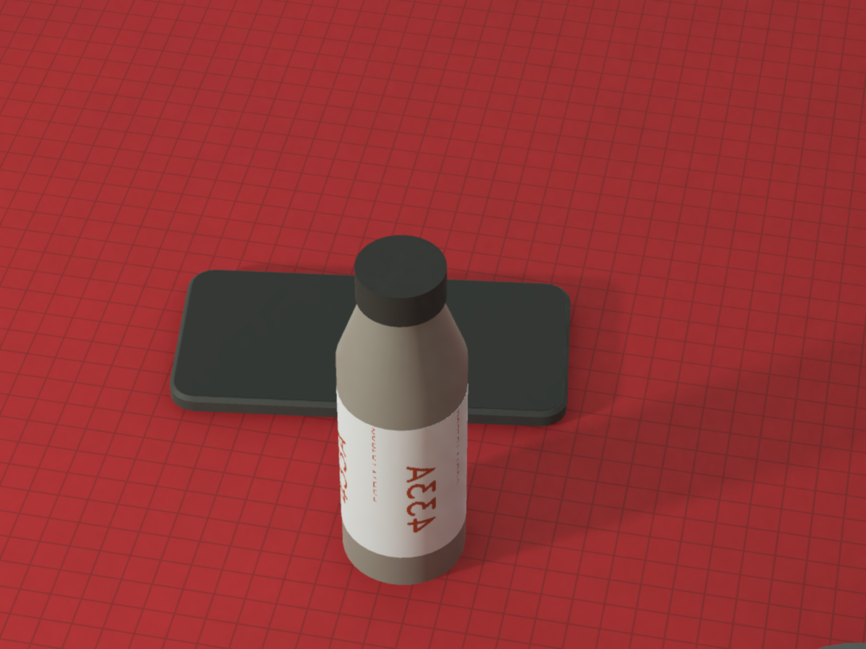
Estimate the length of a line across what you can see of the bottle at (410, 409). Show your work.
Real size ~ 4.3 cm
Edges: (338, 409), (467, 409)
Size in the image = 467 - 338 = 129 px
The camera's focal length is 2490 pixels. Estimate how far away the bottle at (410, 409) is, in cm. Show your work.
Distance = focal length * real size / size in the image = 2490 * 4.3 / 129 = 83.0 cm
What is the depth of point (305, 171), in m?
1.043
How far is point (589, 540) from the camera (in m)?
0.899
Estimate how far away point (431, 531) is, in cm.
86.7
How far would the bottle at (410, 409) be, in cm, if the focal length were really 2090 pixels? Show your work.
Distance = focal length * real size / size in the image = 2090 * 4.3 / 129 = 69.7 cm
